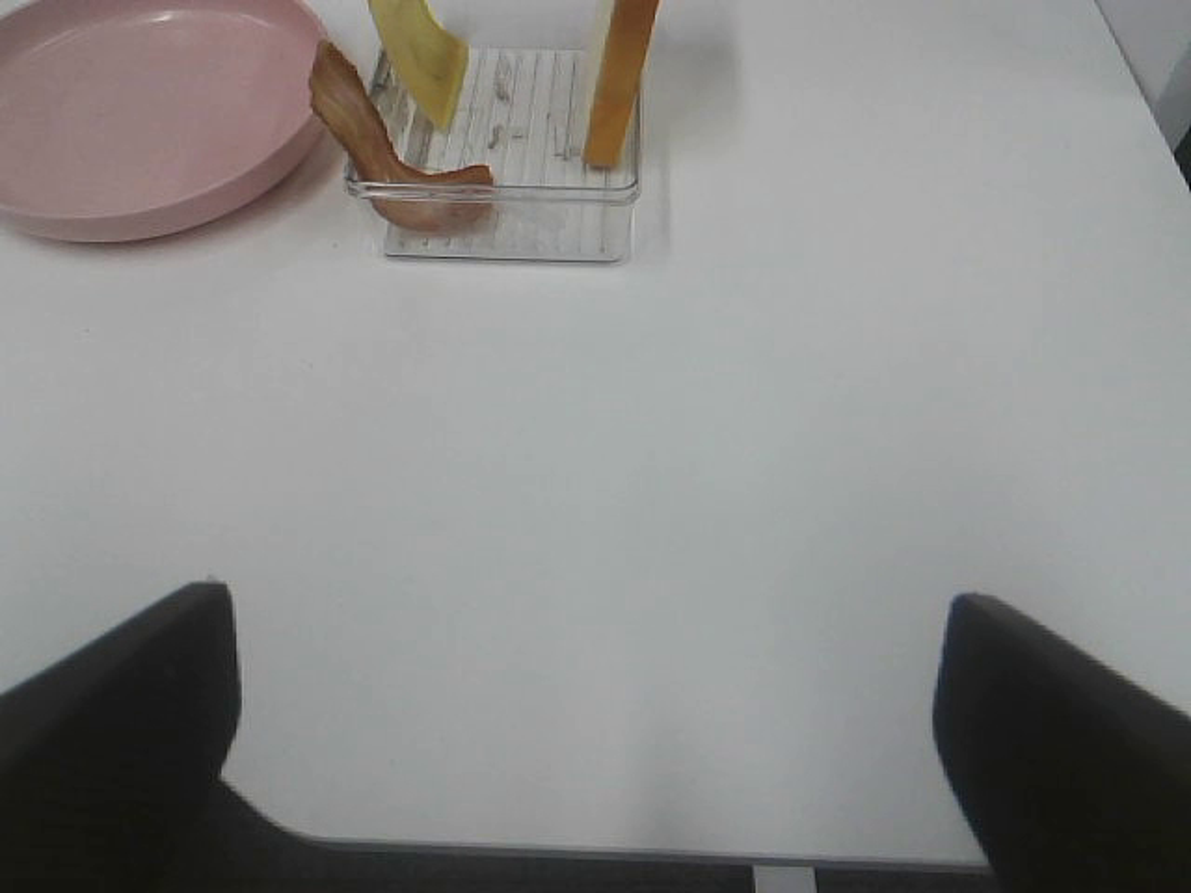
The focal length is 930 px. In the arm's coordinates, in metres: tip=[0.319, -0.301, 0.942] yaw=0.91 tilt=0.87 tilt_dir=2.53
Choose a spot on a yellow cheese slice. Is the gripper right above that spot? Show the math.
Yellow cheese slice: at (428, 56)
Going straight down, the gripper lands at: (616, 822)
Offset right in the image ≈ -0.095 m
Offset up in the image ≈ 0.377 m
Image right, in the arm's axes = (cos(yaw), sin(yaw)) = (cos(0.91), sin(0.91)) = (0.614, 0.790)
Image up, in the arm's axes = (-sin(yaw), cos(yaw)) = (-0.790, 0.614)
Move = offset right * image right + offset up * image up = -0.095 * (0.614, 0.790) + 0.377 * (-0.790, 0.614) = (-0.356, 0.156) m
Goal = tip + move = (0.319, -0.301) + (-0.356, 0.156) = (-0.037, -0.145) m
Distance to move = sqrt((-0.356)^2 + 0.156^2) = 0.389 m
Lined up (within 0.02 m)? 0.389 >= 0.02, so no
